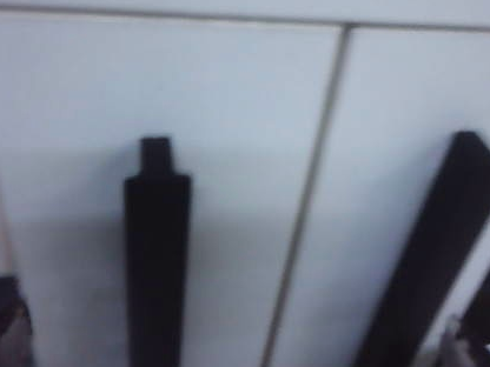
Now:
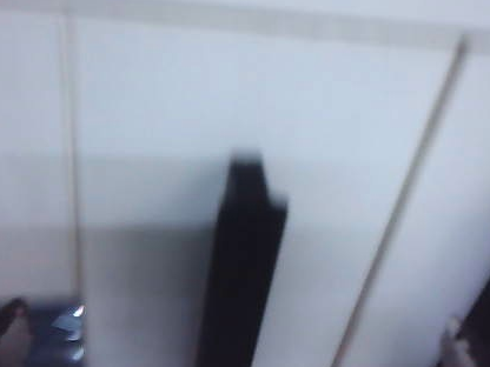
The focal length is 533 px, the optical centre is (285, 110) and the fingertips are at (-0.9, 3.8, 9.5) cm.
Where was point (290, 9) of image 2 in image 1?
[178, 10]
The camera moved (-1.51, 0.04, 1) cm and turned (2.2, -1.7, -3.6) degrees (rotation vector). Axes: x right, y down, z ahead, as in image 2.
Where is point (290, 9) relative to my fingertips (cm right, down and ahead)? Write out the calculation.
In image 1: (178, 10)
Lens distortion: small
With the camera's turn undone = (178, 10) rotated by (-2.2, 1.7, 3.6) degrees = (201, 26)
Shift in x = 201 − 290 = -89 px
Pixels from centre = 201 − 285 = -84 px
Depth = (focal length × move right − pixels from centre × move ahead) / shift = (533 × (-1.51) − (-84) × 1) / (-89) = (-804.83 − (-84)) / (-89) = -720.83 / (-89) = 8.1 cm
Right of the camera = (x − centre x) × depth / focal length = (290 − 285) × 8.1 / 533 = 0.1 cm
Down from the camera = (y − centre y) × depth / focal length = (9 − 110) × 8.1 / 533 = -1.5 cm
From the fingertips = (right, down, depth) − fingertips = (0.1, -1.5, 8.1) − (-0.9, 3.8, 9.5) = (1.0, -5.3, -1.4) cm
Would closing now pinch that exact spot? no
